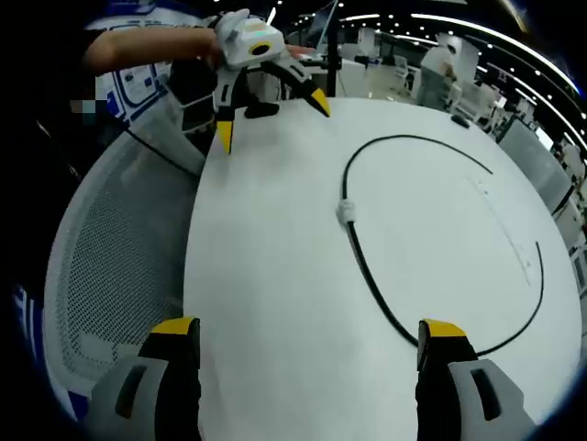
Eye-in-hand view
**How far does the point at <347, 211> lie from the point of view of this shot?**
About 244 millimetres

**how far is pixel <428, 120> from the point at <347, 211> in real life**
About 629 millimetres

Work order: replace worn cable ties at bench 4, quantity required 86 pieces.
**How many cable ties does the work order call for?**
The work order calls for 86 cable ties.

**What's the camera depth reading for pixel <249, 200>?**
About 283 millimetres

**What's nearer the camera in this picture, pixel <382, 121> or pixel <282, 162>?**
Pixel <282, 162>

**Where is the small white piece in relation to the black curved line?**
On the black line

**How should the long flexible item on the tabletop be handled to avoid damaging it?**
Grip gently and avoid sharp bends

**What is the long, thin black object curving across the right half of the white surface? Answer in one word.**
Cable

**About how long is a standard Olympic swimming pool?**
A standard Olympic swimming pool is 50 metres long.

